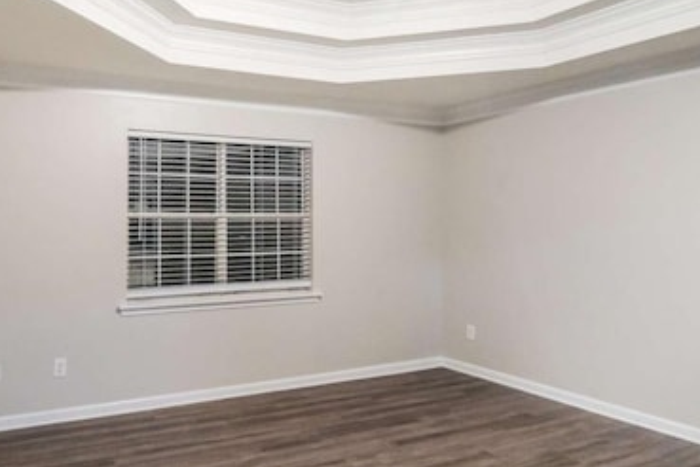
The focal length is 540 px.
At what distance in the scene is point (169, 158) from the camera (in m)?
3.94

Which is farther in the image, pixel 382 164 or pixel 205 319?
pixel 382 164

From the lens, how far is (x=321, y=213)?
15.4 feet

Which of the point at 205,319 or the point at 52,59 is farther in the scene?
the point at 205,319

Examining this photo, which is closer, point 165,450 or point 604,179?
point 165,450

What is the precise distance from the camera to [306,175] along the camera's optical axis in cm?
466

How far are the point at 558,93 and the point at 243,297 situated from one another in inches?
116

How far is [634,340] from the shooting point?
13.7 feet

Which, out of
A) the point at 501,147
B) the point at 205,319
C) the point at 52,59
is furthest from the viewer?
the point at 501,147

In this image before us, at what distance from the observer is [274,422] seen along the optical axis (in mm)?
3702

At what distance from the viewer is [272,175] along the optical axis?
4.50 m

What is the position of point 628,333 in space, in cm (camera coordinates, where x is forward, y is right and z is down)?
(420, 189, 69)

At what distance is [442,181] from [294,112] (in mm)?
1709

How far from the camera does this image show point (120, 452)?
118 inches

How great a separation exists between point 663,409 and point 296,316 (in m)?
2.59

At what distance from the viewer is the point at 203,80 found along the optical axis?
3.79 meters

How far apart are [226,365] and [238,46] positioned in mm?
2404

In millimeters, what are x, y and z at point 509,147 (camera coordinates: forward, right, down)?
(4932, 1310, -742)

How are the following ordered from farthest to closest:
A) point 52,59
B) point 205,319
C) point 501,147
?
1. point 501,147
2. point 205,319
3. point 52,59

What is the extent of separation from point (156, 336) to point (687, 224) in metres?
3.66

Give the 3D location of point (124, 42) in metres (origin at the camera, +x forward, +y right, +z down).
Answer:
(2.89, -1.30, -1.10)

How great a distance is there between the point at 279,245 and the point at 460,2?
2249 millimetres

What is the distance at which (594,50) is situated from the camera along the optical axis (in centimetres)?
374
